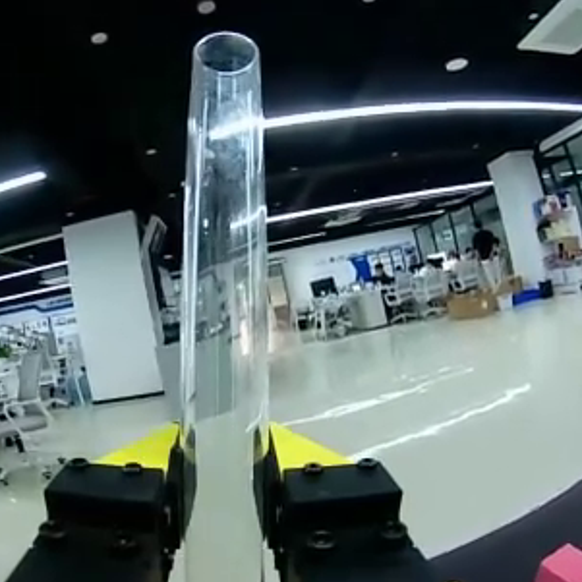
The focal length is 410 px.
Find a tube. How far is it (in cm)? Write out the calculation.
Location: (225, 323)
Opposite edges: (182, 370), (267, 370)
Size in the image = 267 - 182 = 85 px
Actual size ~ 2.1 cm
Depth = focal length * actual size / size in the image = 410 * 2.1 / 85 = 10.1 cm
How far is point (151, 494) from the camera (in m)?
0.08
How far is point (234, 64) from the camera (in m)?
0.12
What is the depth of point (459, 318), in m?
5.43
